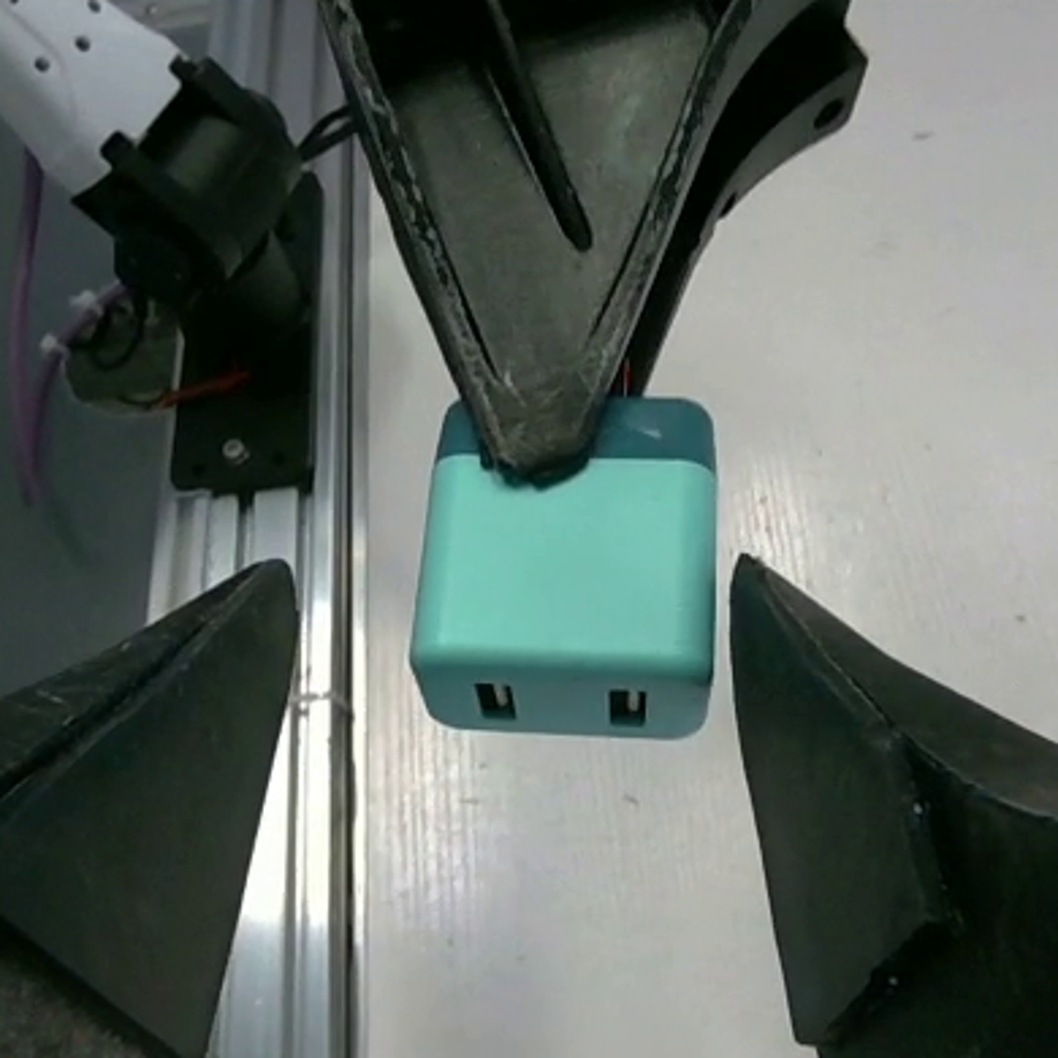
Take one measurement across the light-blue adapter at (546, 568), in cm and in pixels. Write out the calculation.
Actual size ~ 4.0 cm
Edges: (421, 568), (714, 568)
Size in pixels = 714 - 421 = 293 px
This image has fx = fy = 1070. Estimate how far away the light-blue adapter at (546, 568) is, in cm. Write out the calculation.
Depth = focal length * actual size / size in pixels = 1070 * 4.0 / 293 = 14.6 cm
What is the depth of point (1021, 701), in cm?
42.8
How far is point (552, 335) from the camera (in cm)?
15.5
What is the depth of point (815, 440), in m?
0.50
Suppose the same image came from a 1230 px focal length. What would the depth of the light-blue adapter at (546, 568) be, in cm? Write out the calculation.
Depth = focal length * actual size / size in pixels = 1230 * 4.0 / 293 = 16.8 cm
